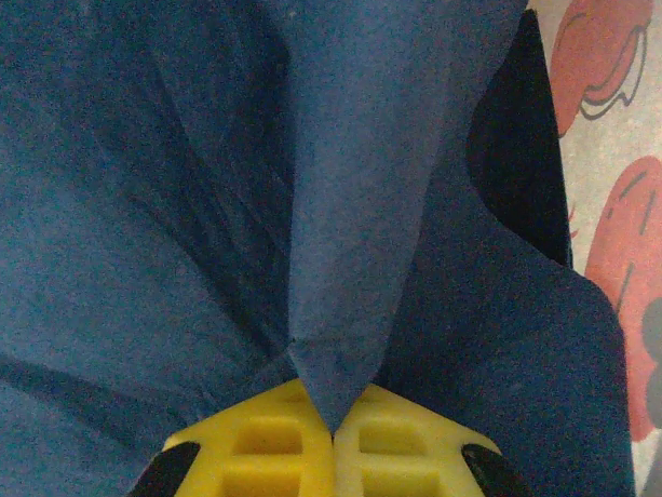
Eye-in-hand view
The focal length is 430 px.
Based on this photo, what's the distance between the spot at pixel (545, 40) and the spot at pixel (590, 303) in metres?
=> 0.105 m.
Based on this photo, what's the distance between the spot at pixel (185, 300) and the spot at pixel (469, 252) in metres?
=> 0.071 m.
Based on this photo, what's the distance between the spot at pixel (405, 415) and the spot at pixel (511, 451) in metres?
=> 0.034 m.
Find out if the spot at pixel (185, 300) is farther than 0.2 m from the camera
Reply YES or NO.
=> NO.
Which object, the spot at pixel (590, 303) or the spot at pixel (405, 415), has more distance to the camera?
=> The spot at pixel (590, 303).
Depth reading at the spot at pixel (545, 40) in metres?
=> 0.154 m.
